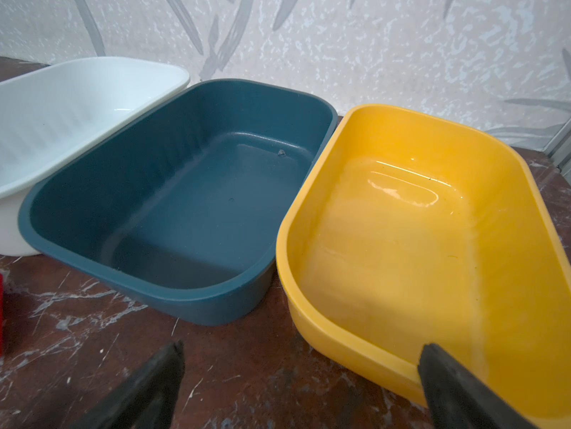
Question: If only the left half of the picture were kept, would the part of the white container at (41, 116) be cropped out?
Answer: no

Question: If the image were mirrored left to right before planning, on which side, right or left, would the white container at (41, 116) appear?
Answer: right

